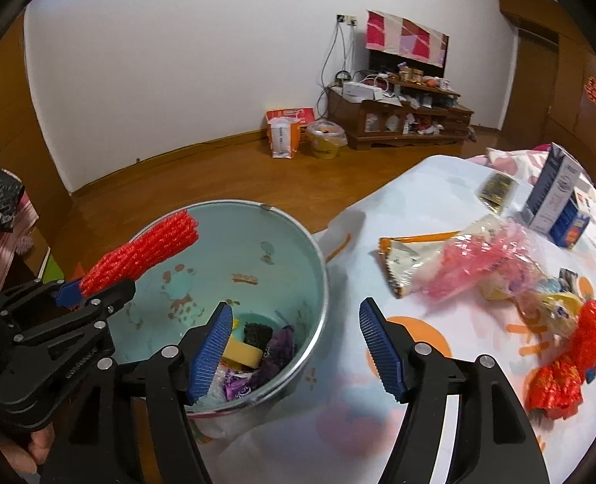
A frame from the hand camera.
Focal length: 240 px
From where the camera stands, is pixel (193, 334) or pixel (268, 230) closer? Pixel (193, 334).
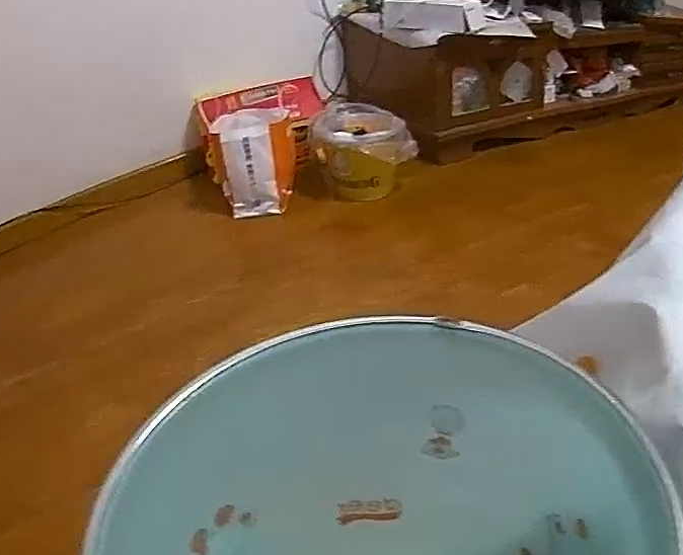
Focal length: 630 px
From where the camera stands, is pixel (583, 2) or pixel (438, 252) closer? Pixel (438, 252).
